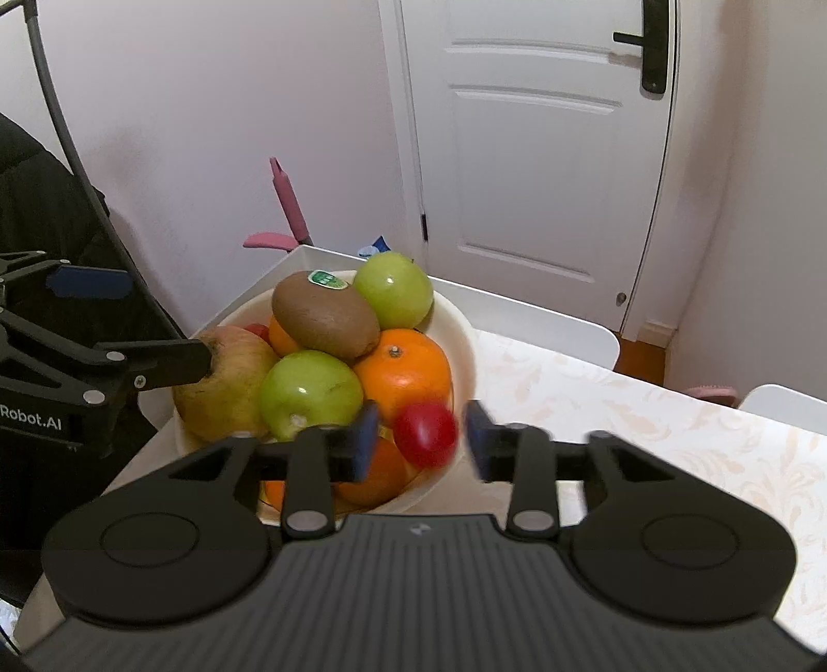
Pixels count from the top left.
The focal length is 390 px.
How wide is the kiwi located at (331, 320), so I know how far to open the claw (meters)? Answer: Best guess: 0.033 meters.
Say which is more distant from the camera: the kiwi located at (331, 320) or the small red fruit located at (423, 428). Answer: I'd go with the kiwi.
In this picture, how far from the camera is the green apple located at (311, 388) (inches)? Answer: About 6.5 inches.
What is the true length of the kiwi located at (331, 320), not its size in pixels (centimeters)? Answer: It comes to about 6.1 centimeters.
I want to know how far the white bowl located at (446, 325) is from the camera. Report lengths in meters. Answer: Roughly 0.240 meters.
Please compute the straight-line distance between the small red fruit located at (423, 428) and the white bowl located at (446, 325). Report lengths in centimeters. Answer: approx 11.9 centimeters
